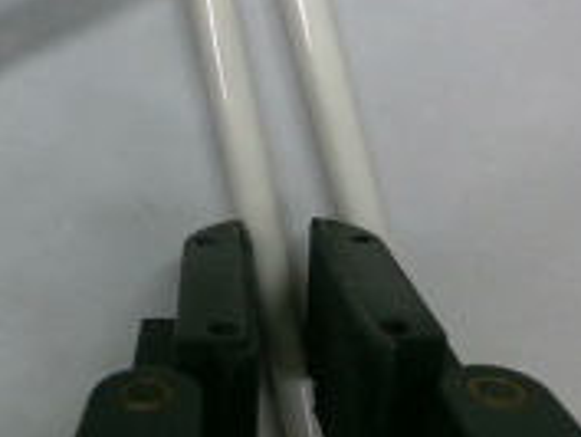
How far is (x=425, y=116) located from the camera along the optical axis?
0.116 metres

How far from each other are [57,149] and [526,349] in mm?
81

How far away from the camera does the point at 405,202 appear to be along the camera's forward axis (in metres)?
0.115

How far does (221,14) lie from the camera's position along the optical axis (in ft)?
0.358

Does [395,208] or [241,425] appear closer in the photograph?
[241,425]

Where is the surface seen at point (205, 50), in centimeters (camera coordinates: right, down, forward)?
(-1.3, -2.6, 10.9)

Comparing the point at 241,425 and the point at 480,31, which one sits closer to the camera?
the point at 241,425

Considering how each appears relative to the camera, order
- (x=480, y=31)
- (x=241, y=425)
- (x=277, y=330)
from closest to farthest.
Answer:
1. (x=241, y=425)
2. (x=277, y=330)
3. (x=480, y=31)

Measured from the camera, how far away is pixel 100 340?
0.355 feet

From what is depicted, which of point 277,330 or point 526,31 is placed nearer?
point 277,330

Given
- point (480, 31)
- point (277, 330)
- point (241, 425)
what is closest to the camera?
point (241, 425)

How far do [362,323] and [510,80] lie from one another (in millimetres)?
61

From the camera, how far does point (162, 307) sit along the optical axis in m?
0.109

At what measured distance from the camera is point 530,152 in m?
0.118

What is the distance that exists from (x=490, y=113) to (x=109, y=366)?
0.237 feet

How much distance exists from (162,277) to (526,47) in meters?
0.068

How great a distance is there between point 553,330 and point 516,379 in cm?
5.1

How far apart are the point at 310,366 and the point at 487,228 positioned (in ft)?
0.137

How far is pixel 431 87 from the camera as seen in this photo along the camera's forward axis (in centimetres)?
11.6

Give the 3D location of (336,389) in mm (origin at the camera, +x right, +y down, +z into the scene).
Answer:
(5, 20, 82)

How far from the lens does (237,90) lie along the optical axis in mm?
110

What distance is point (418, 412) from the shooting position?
2.84 inches

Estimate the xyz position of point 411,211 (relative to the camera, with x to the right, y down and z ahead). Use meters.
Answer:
(0.019, -0.001, 0.116)
